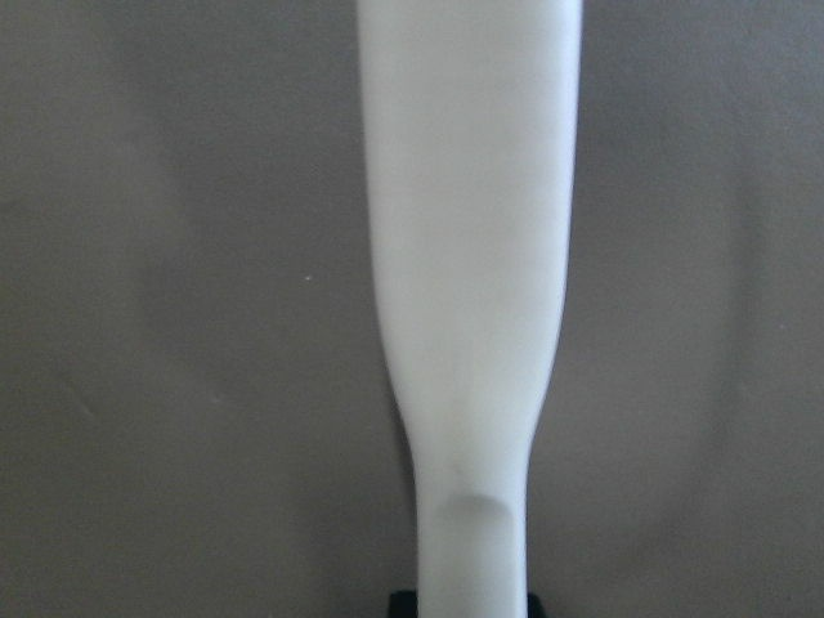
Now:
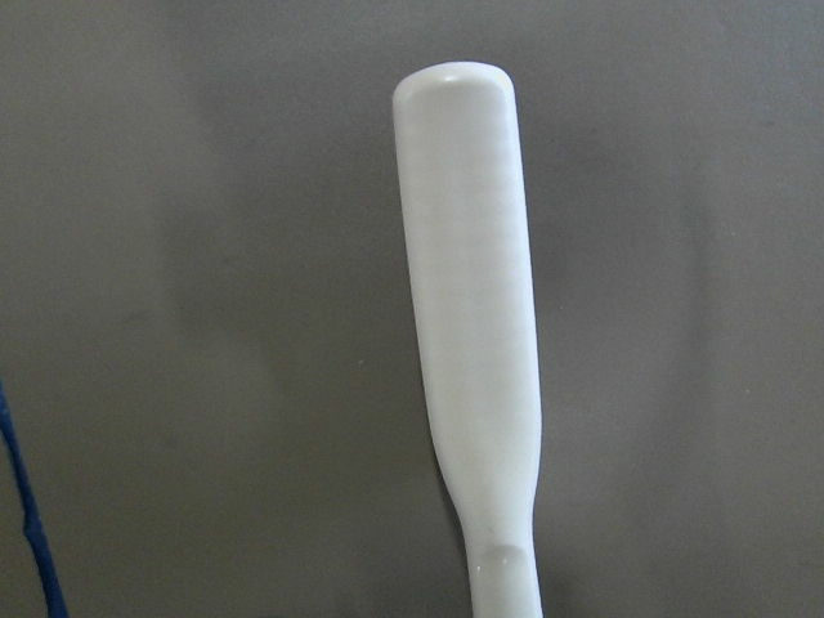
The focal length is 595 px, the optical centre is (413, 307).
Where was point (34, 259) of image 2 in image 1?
out of view
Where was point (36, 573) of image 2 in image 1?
out of view
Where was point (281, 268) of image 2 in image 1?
[203, 150]
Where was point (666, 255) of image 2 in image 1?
[697, 154]
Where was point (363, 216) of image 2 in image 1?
[314, 84]
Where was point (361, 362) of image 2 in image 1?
[308, 278]
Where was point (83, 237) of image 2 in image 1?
out of view
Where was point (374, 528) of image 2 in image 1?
[321, 484]
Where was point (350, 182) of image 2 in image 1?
[297, 35]
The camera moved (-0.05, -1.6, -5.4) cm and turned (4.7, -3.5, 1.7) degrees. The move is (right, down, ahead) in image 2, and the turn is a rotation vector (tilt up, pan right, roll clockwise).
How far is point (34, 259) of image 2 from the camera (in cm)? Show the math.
Same point in image 1: out of view, so can't triangulate
Estimated depth ≈ 25.4 cm
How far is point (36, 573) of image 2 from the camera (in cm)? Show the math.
Same point in image 1: out of view, so can't triangulate
Estimated depth ≈ 27.6 cm
